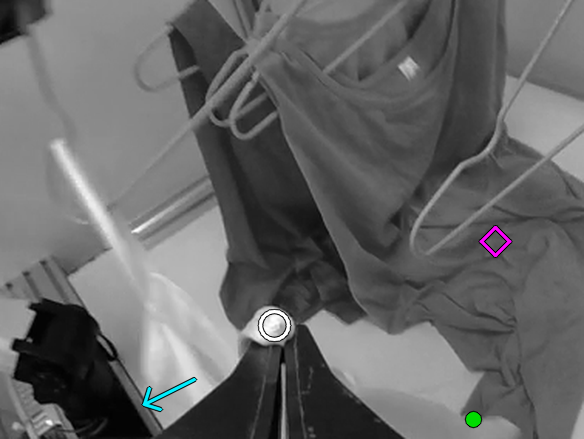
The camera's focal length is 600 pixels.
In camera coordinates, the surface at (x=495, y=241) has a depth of 65.9 centimeters.
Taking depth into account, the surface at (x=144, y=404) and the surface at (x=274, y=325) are 59.0 centimeters apart.
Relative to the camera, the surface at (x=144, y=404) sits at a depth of 67.3 centimeters.
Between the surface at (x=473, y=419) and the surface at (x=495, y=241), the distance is 20.3 centimeters.
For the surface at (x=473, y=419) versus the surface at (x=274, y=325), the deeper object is the surface at (x=473, y=419).
